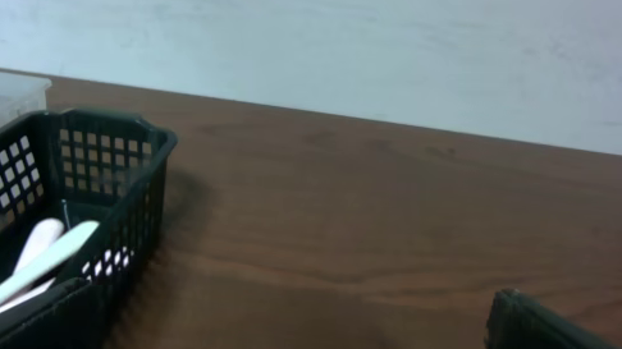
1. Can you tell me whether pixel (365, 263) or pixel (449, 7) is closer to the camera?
pixel (365, 263)
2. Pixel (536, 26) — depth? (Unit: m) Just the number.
0.544
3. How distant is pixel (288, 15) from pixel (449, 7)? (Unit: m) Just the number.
0.208
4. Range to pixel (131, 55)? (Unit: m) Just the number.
0.589
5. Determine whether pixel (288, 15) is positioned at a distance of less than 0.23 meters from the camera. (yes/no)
No
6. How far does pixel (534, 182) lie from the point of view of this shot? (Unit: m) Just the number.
0.525
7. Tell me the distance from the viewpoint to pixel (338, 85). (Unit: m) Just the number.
0.598
